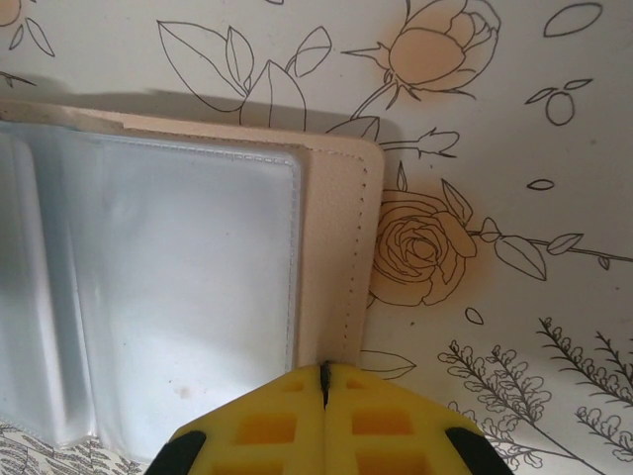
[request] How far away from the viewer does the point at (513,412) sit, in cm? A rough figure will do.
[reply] 9
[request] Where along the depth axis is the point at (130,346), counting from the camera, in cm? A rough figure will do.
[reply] 11
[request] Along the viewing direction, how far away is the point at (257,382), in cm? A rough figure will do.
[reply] 10
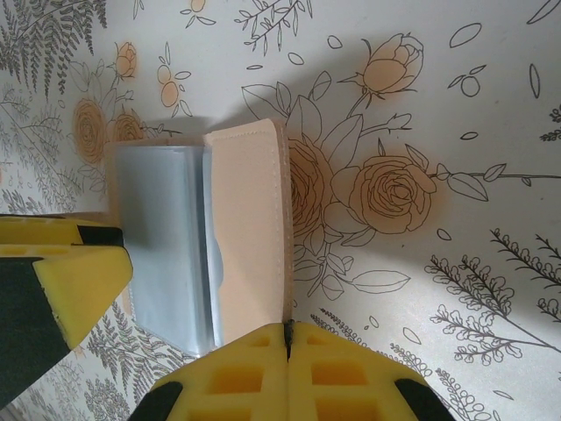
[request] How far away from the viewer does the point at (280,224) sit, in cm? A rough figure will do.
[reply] 11
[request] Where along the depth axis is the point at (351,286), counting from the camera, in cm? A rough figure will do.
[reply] 12
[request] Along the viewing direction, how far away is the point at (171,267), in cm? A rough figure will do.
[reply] 16
